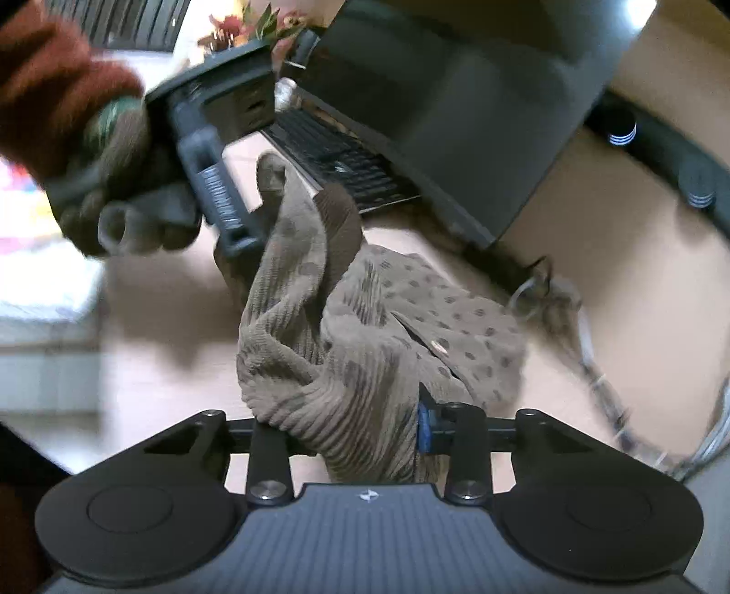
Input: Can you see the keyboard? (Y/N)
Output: Y.
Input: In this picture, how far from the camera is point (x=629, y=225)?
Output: Roughly 0.375 metres.
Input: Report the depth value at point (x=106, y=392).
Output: Roughly 0.178 metres.
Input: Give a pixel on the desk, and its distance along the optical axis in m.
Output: (x=150, y=366), 0.209 metres
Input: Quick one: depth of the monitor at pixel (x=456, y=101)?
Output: Roughly 0.379 metres.
